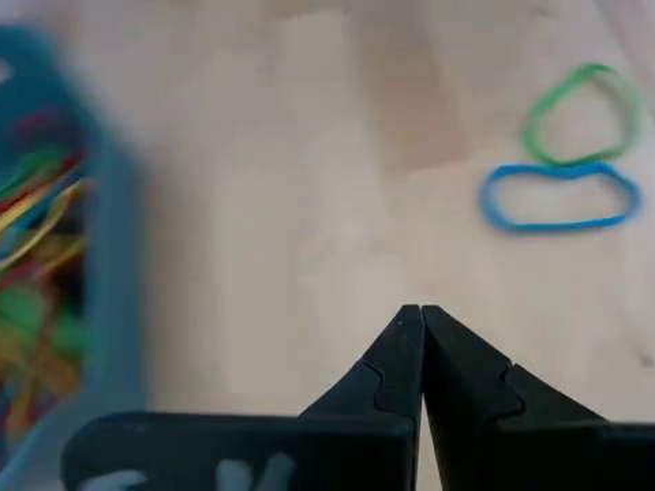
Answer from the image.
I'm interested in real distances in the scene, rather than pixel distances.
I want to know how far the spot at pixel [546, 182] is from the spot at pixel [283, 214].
About 5.4 in
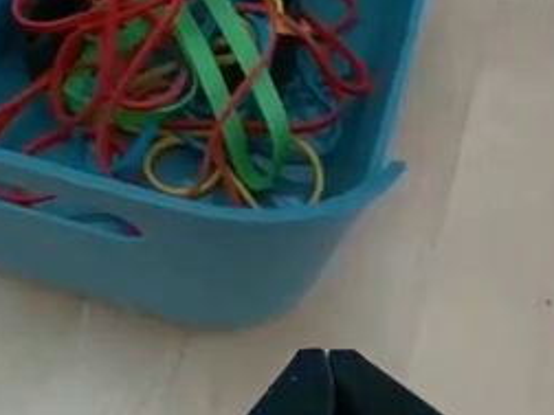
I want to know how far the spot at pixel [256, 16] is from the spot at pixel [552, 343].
About 5.2 in
